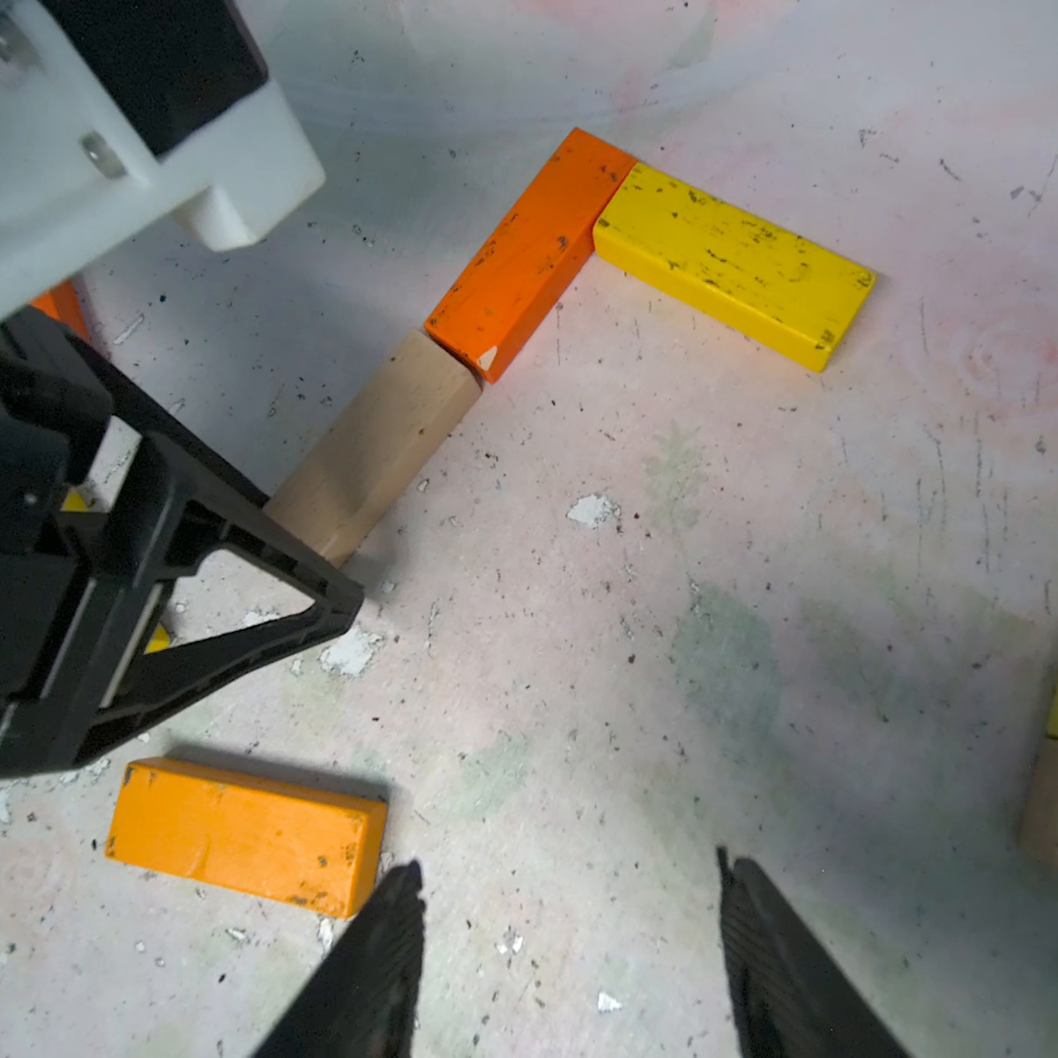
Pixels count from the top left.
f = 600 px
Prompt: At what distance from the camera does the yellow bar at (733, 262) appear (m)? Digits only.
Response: 0.194

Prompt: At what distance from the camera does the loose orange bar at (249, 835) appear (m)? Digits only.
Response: 0.185

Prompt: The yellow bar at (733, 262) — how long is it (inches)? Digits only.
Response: 3.5

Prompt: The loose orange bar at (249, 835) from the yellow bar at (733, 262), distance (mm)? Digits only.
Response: 230

